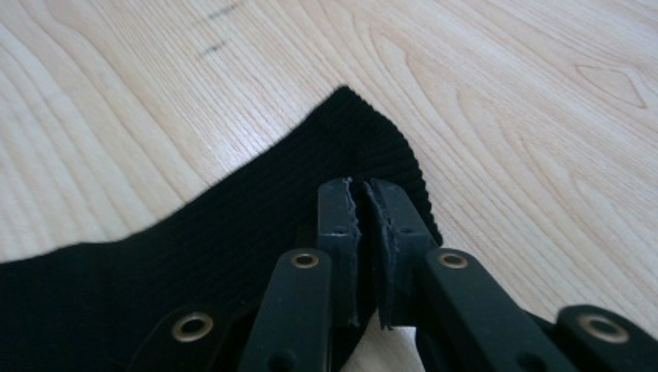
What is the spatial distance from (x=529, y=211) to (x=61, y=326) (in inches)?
5.70

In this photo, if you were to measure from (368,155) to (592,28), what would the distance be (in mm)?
138

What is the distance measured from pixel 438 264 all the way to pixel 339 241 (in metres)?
0.022

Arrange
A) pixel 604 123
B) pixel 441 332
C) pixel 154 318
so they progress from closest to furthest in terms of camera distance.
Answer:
pixel 441 332, pixel 154 318, pixel 604 123

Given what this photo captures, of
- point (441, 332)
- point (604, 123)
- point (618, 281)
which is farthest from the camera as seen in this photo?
point (604, 123)

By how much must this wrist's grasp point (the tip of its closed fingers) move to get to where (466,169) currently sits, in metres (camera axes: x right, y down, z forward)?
(0.043, -0.012, 0.013)

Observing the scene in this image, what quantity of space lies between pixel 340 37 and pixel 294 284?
13.1cm

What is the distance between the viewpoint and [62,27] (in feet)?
0.551

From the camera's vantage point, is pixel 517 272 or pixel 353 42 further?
pixel 353 42

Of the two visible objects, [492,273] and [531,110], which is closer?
[492,273]

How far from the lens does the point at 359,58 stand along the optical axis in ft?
0.501

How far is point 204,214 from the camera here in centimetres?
9.7

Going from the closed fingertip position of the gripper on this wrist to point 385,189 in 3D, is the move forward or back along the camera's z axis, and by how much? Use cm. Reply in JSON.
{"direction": "back", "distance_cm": 1.9}

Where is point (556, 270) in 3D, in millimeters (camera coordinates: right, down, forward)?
(74, 28, 108)

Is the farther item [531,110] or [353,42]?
[353,42]

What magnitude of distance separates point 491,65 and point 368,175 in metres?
0.090

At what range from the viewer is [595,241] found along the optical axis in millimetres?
112

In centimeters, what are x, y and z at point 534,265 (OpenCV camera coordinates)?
(6.7, 2.6, 10.9)

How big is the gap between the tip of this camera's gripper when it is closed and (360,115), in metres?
0.032

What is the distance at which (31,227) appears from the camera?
0.394 feet

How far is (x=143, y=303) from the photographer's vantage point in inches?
3.41

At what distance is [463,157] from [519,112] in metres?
0.034

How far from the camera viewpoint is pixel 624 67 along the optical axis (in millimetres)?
146

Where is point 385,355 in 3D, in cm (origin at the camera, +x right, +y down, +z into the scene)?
(1.4, 4.3, 8.5)

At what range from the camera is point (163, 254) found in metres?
0.092

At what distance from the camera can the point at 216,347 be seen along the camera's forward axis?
52mm

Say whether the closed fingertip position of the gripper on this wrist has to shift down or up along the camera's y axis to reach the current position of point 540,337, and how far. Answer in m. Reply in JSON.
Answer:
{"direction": "down", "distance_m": 0.016}
